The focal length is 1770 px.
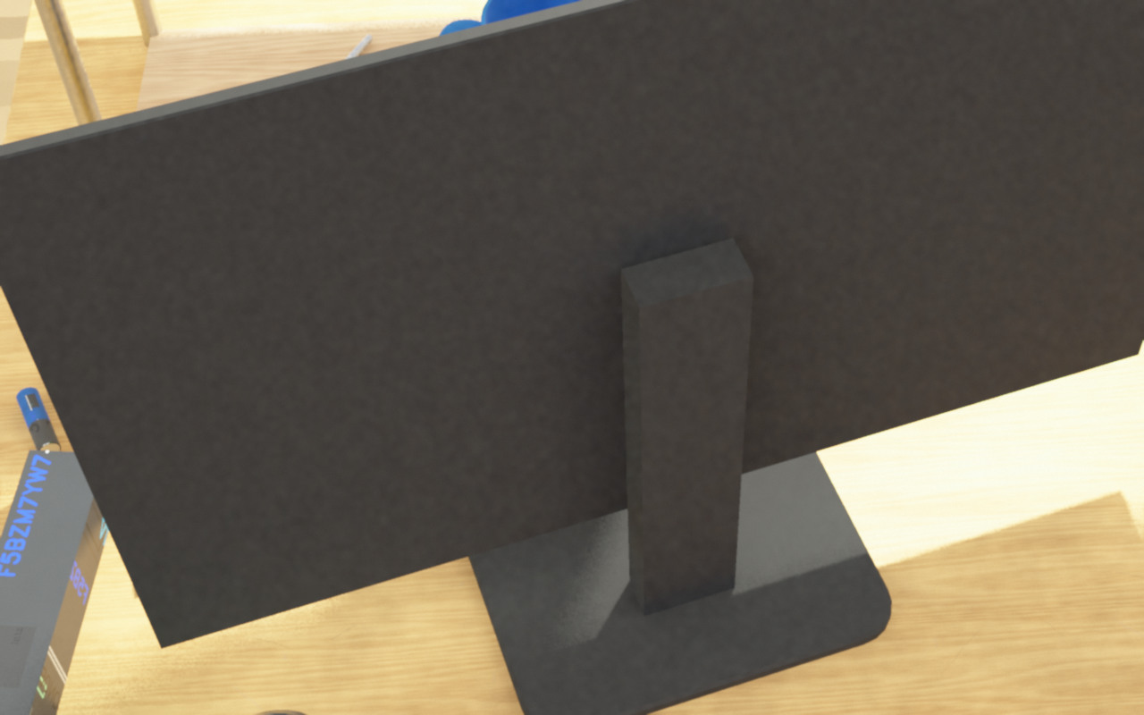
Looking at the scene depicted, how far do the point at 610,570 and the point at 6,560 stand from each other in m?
0.346

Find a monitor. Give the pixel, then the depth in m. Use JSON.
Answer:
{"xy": [578, 312], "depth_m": 0.825}

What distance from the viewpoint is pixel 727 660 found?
984 mm

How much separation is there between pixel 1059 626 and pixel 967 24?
0.394 m

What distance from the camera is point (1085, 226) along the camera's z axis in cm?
90.5

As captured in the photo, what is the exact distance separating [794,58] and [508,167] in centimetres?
12.9

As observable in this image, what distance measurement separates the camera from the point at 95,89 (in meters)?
1.315

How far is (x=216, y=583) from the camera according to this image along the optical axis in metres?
0.893

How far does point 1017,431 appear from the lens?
1.087 meters

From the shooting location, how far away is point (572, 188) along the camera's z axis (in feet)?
2.496

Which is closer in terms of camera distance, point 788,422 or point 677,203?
point 677,203

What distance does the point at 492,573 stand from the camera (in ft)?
3.367

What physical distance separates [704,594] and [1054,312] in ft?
0.819

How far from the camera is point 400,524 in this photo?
907mm

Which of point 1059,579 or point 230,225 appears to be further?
point 1059,579

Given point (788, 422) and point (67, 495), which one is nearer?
point (788, 422)

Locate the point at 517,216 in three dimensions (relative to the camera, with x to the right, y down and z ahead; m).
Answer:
(-0.023, -0.061, 0.763)

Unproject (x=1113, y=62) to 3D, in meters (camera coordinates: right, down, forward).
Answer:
(0.249, -0.136, 0.814)
